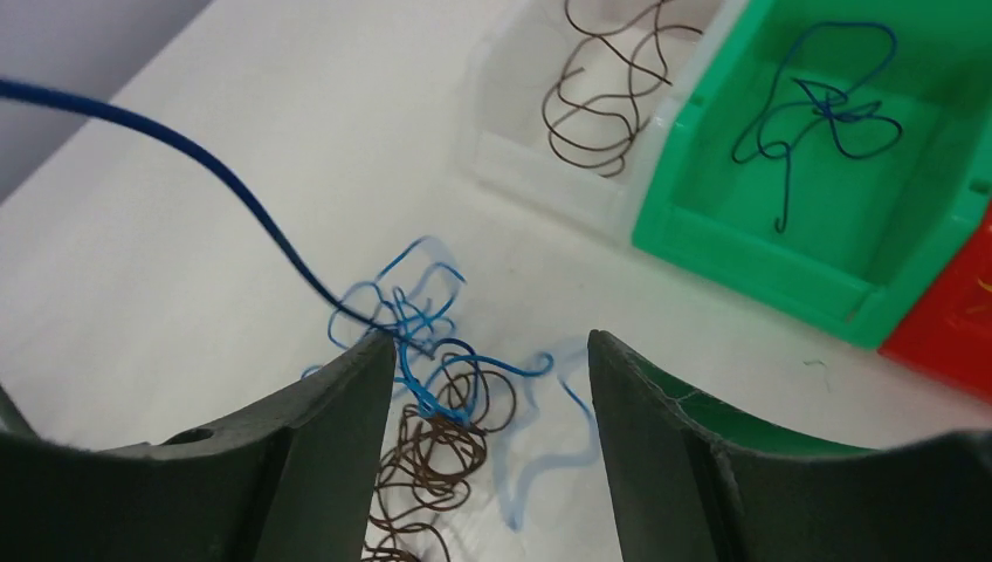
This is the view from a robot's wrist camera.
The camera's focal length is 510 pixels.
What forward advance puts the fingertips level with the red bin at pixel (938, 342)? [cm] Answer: about 3.0 cm
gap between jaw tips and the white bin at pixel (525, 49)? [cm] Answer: about 22.6 cm
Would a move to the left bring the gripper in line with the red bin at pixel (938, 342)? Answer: nope
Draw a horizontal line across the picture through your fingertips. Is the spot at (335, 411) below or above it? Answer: below
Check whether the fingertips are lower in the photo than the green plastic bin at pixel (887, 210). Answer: yep
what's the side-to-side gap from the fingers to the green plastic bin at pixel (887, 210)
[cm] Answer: right 21.4 cm
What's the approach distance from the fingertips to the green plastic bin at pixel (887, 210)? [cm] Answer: about 12.0 cm
